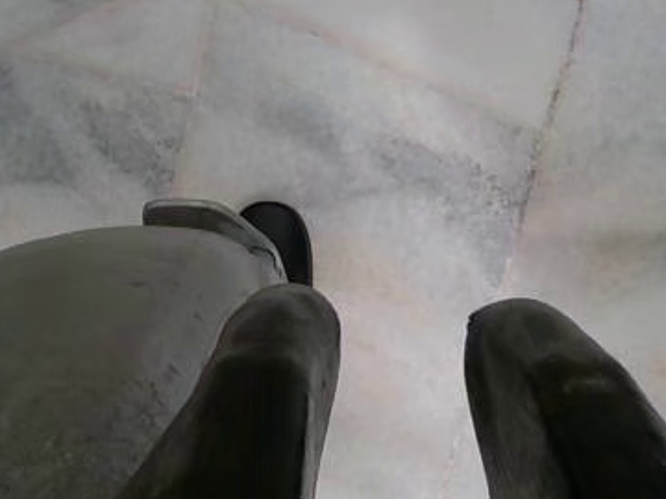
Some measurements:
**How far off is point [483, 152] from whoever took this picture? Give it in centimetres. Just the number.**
61.9

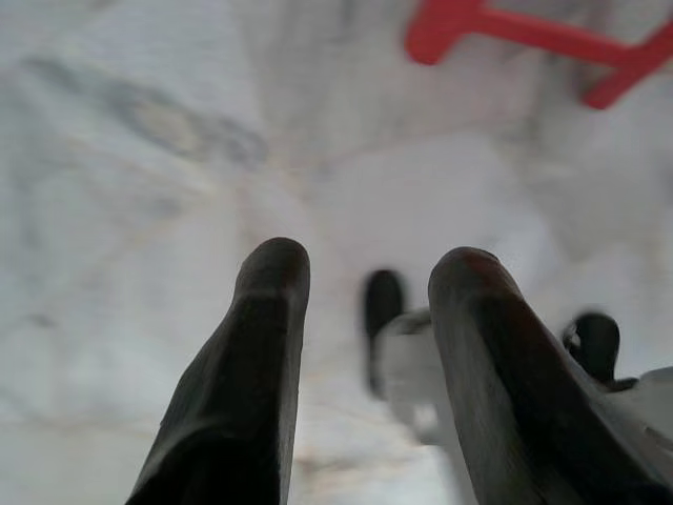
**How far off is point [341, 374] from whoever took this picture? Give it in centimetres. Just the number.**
62.6

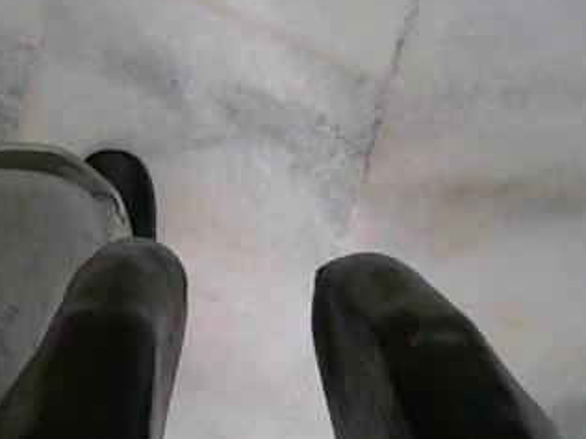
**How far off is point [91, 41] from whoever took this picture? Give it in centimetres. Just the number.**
59.2

